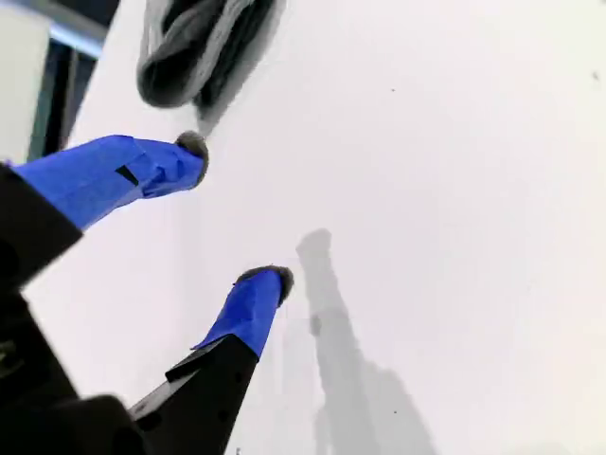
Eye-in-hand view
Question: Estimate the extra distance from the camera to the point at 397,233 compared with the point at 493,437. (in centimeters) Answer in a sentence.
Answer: Relative to the point at 493,437, the point at 397,233 is further back by 3.4 centimetres.

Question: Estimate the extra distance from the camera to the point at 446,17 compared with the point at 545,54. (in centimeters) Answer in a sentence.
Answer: Relative to the point at 545,54, the point at 446,17 is further back by 2.8 centimetres.

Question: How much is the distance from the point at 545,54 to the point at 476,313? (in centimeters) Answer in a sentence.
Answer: From the point at 545,54 to the point at 476,313 it is 7.7 centimetres.

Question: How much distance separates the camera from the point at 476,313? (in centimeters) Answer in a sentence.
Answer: The distance between the lens and the point at 476,313 is 12.4 centimetres.

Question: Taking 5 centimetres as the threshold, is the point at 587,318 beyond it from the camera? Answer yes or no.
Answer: Yes.

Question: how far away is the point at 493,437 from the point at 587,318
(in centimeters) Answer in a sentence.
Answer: distance from the point at 587,318 to the point at 493,437 is roughly 4.0 centimetres

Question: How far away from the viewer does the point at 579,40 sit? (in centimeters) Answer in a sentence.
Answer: Relative to the camera, the point at 579,40 sits at a depth of 11.7 centimetres.

